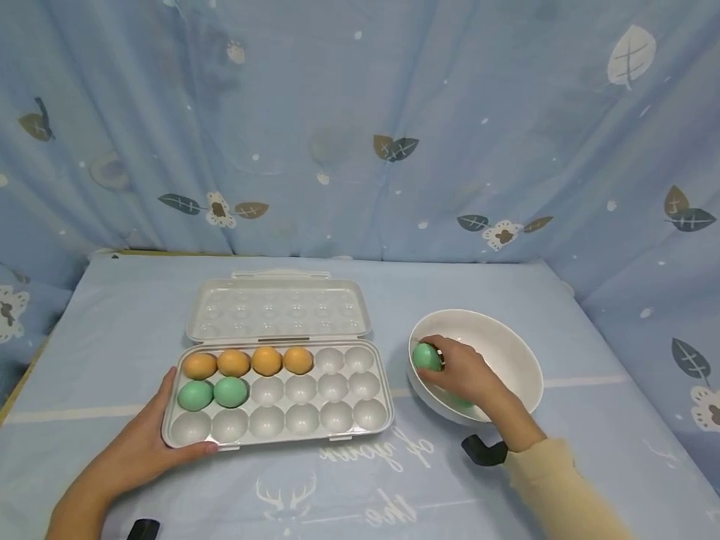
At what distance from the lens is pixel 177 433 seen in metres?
0.451

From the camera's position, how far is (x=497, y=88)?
52.2cm

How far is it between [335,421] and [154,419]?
234mm

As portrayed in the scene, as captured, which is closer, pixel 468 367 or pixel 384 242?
pixel 468 367

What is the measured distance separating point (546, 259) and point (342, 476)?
0.711 metres

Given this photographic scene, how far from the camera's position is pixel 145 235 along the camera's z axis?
0.688m

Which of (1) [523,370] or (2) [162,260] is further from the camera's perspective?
(2) [162,260]

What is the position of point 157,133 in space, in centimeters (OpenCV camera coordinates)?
(-29.8, -22.3, 51.1)

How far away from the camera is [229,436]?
46.4 cm

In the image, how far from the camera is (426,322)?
1.953ft

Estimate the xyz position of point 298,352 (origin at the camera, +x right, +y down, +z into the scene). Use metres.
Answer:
(-0.096, 0.143, 0.546)

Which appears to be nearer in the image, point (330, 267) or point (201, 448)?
point (201, 448)

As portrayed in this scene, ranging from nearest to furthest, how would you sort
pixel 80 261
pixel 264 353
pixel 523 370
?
1. pixel 264 353
2. pixel 523 370
3. pixel 80 261

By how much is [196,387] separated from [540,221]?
2.449 ft

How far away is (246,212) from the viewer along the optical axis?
0.651 m

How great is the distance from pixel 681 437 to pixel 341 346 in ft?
1.864

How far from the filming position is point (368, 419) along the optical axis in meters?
0.509

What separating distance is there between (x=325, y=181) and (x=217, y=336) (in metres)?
0.338

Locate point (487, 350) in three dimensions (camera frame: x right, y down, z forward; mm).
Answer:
(211, 149, 599)

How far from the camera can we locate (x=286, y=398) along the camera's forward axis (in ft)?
1.654

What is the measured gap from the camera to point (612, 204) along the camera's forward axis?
722mm

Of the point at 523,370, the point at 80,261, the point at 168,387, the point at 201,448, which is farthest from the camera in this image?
the point at 80,261

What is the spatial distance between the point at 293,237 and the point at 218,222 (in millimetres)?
147
